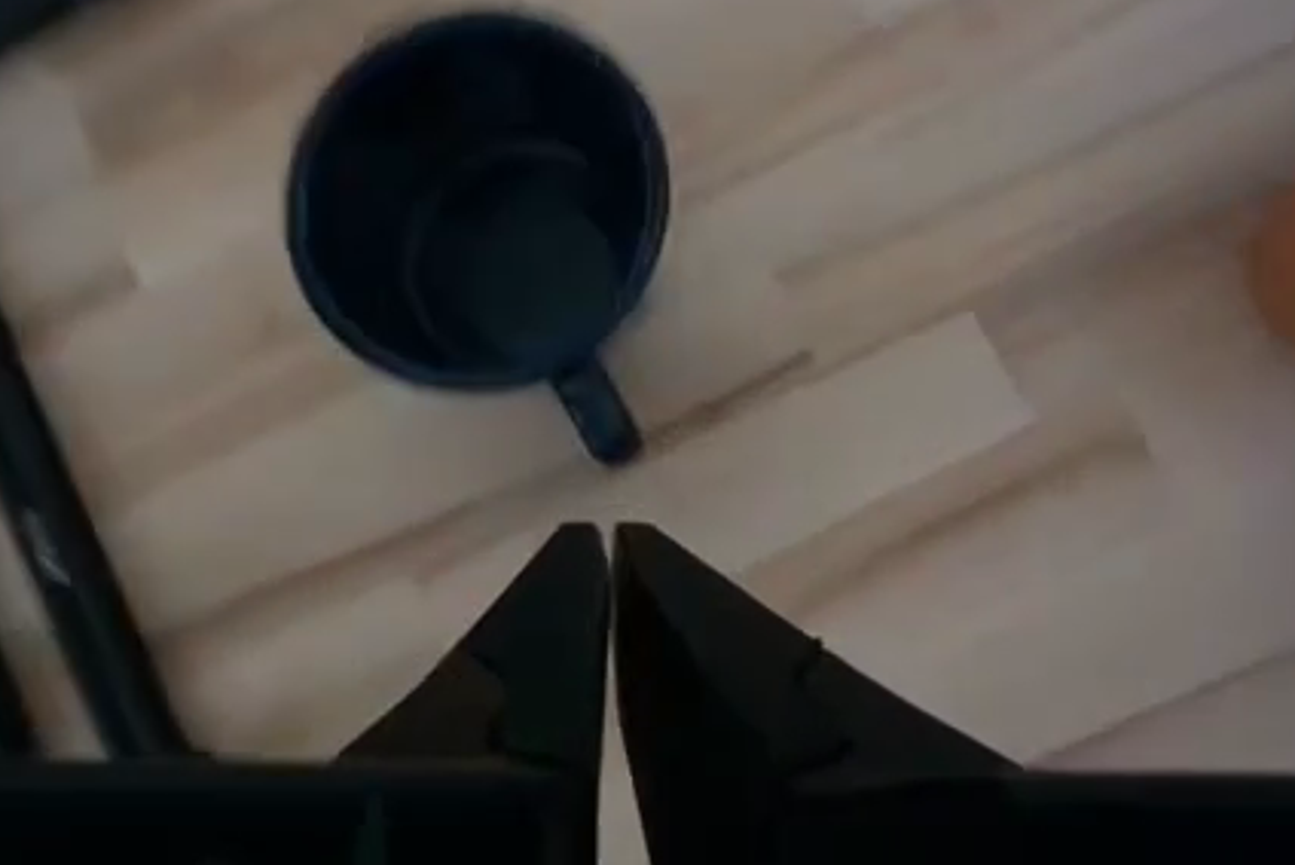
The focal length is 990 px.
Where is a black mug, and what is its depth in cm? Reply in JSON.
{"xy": [484, 197], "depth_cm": 34.6}
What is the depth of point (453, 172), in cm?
33.9
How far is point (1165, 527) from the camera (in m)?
0.308
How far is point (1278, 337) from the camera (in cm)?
30.6
